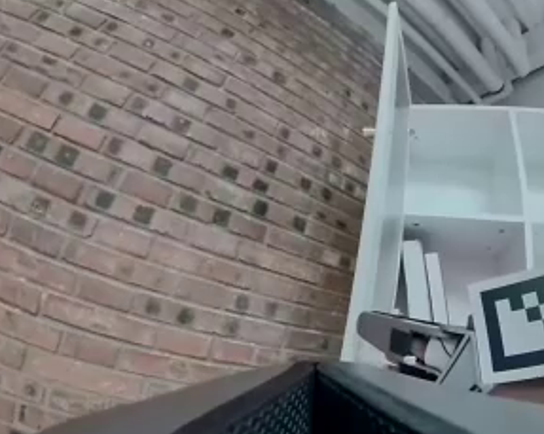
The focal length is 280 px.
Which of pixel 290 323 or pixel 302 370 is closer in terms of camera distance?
pixel 302 370

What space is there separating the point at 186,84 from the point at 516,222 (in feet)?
2.76

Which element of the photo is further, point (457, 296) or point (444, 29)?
point (444, 29)

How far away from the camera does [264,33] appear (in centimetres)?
85.4

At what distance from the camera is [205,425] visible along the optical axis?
0.07 meters

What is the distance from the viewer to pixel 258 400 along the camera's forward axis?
77 millimetres

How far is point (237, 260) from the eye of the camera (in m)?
0.68

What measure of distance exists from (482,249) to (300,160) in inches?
22.07

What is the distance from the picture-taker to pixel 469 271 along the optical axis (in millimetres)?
659

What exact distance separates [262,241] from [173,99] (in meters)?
0.42

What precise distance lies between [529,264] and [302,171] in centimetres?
61.0

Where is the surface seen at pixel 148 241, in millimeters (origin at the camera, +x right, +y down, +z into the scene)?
(-264, 52, 603)

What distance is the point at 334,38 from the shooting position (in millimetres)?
1009

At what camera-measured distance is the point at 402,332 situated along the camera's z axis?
0.20 m

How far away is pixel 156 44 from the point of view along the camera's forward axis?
2.258ft

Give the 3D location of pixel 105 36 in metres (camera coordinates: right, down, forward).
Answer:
(-0.441, -0.453, 0.631)

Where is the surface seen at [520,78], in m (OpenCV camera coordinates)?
(1.370, -0.806, 1.151)

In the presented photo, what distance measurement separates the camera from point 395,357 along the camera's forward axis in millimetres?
202

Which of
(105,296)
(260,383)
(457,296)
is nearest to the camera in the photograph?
(260,383)

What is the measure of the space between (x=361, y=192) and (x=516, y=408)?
0.88m

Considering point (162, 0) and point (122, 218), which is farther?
point (162, 0)

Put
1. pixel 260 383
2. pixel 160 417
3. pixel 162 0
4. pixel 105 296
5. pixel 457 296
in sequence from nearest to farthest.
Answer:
pixel 160 417
pixel 260 383
pixel 105 296
pixel 457 296
pixel 162 0

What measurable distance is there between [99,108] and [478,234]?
91.7cm
